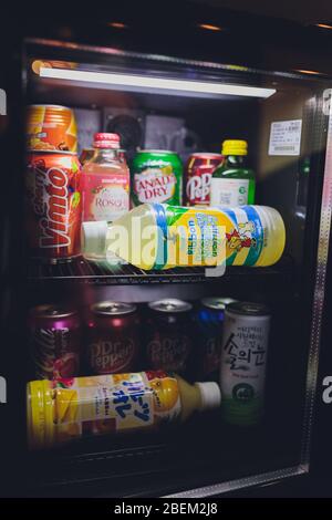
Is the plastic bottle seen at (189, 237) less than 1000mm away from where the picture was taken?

yes

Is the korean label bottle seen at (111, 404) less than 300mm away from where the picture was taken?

no

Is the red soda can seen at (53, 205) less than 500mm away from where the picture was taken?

no

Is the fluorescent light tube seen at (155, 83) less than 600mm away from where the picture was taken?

no

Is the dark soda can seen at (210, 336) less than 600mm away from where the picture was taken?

no

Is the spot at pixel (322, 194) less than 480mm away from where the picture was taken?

no

